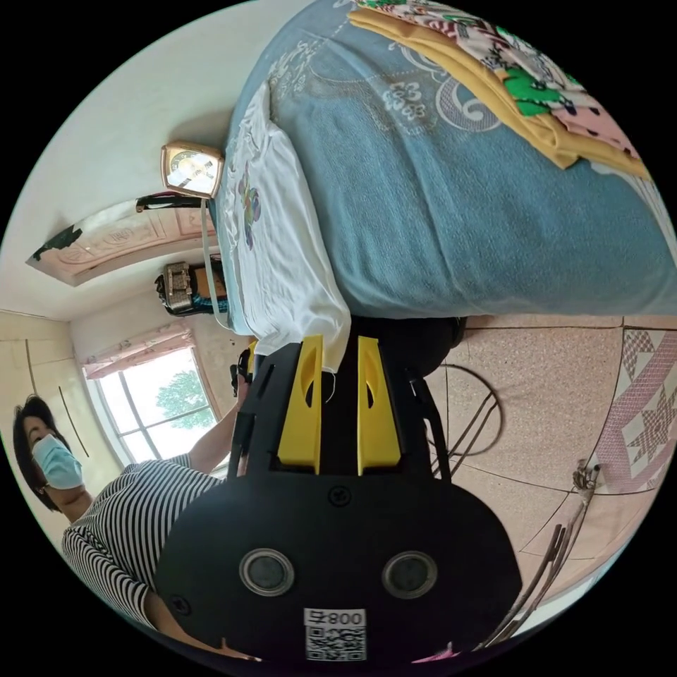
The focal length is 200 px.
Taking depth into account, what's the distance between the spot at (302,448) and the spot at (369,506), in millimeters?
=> ~30 mm.
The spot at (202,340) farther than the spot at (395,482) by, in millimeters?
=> ~2789 mm.
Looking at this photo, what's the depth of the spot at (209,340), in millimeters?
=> ~2884 mm.
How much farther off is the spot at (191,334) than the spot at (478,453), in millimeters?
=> ~2017 mm.
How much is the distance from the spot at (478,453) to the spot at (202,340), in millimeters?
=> ~3718 mm.
